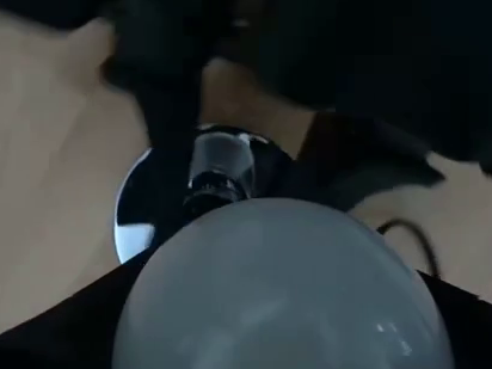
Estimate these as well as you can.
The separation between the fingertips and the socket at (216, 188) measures 7.0 centimetres.
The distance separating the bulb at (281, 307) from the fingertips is 4.6 centimetres.
